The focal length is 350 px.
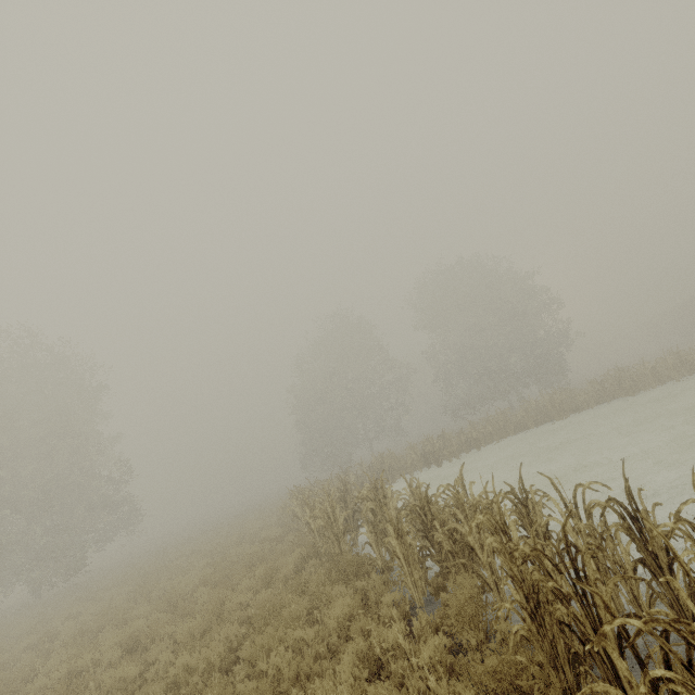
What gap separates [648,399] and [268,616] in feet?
74.6

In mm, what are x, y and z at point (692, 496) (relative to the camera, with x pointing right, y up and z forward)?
(6806, -2947, 6859)

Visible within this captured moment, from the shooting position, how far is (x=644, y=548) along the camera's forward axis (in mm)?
3625

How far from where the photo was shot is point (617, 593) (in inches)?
169

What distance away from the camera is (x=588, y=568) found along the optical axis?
2.92 meters

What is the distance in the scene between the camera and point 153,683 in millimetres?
6082

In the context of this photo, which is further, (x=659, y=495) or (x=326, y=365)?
(x=326, y=365)

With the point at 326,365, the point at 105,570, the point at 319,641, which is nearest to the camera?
the point at 319,641

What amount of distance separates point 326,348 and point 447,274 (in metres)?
16.1

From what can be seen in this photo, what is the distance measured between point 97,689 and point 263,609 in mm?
3627

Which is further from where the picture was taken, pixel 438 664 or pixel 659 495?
pixel 659 495

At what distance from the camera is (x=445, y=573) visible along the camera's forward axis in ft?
21.0

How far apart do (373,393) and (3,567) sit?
30.1 meters

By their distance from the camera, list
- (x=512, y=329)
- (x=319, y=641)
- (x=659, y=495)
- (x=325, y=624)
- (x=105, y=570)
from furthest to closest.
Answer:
1. (x=512, y=329)
2. (x=105, y=570)
3. (x=659, y=495)
4. (x=325, y=624)
5. (x=319, y=641)

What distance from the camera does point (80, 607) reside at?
1438 centimetres

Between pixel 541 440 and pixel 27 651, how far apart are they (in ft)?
76.5

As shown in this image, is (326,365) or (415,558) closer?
(415,558)

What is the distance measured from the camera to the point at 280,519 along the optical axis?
61.4 feet

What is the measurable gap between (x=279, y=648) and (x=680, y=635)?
4954mm

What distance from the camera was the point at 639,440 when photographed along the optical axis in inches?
512
